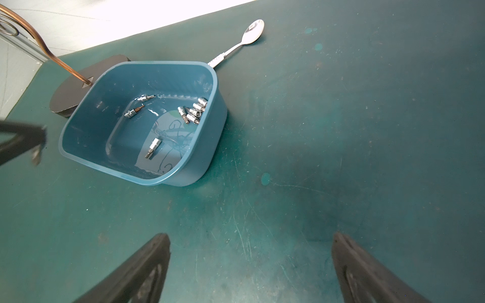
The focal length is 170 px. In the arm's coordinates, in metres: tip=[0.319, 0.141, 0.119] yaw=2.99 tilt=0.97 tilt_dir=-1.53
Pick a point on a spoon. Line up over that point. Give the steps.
Spoon: pixel (253, 32)
Going straight down, the gripper lands at: (271, 245)
Offset right in the picture ≈ -0.012 m
Offset up in the picture ≈ 0.337 m
Picture right, in the arm's axes = (cos(yaw), sin(yaw)) = (cos(2.99), sin(2.99)) = (-0.989, 0.151)
Picture up, in the arm's axes = (-sin(yaw), cos(yaw)) = (-0.151, -0.989)
Move = offset right · picture right + offset up · picture up = -0.012 · (-0.989, 0.151) + 0.337 · (-0.151, -0.989) = (-0.039, -0.335) m
New position = tip + move = (0.319, 0.141) + (-0.039, -0.335) = (0.280, -0.194) m
Distance to move = √((-0.039)² + (-0.335)²) = 0.337 m
Lined up already (within 0.02 m)? 0.337 ≥ 0.02, so no
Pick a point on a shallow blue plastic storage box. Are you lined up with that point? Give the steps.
Shallow blue plastic storage box: pixel (105, 140)
Going straight down, the gripper lands at: (271, 245)
Offset right in the picture ≈ -0.285 m
Offset up in the picture ≈ 0.151 m
Picture right, in the arm's axes = (cos(yaw), sin(yaw)) = (cos(2.99), sin(2.99)) = (-0.989, 0.151)
Picture up, in the arm's axes = (-sin(yaw), cos(yaw)) = (-0.151, -0.989)
Move = offset right · picture right + offset up · picture up = -0.285 · (-0.989, 0.151) + 0.151 · (-0.151, -0.989) = (0.259, -0.192) m
New position = tip + move = (0.319, 0.141) + (0.259, -0.192) = (0.578, -0.051) m
Distance to move = √(0.259² + (-0.192)²) = 0.322 m
Lined up (within 0.02 m)? 0.322 ≥ 0.02, so no
